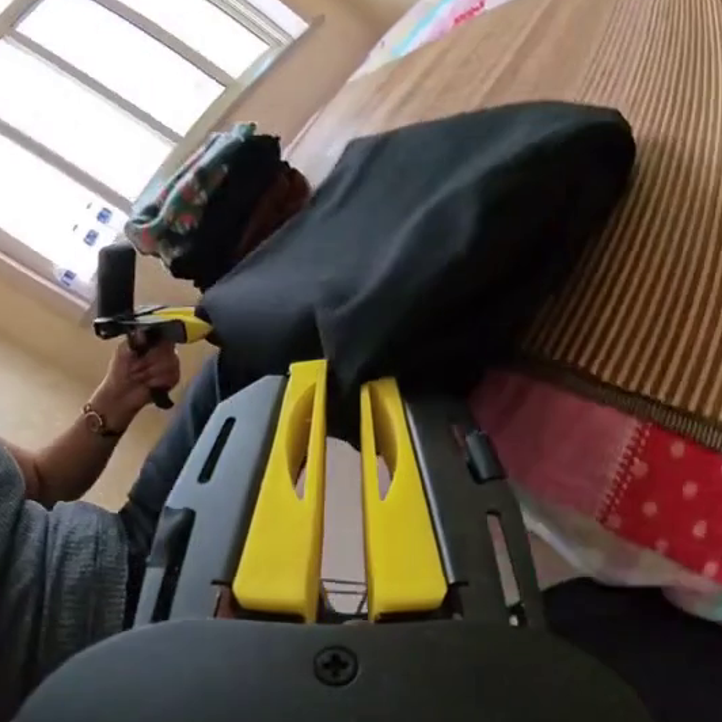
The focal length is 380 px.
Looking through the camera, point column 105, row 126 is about 1.36 m away.
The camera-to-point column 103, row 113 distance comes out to 1.34 m.
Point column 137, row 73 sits 1.35 m from the camera.
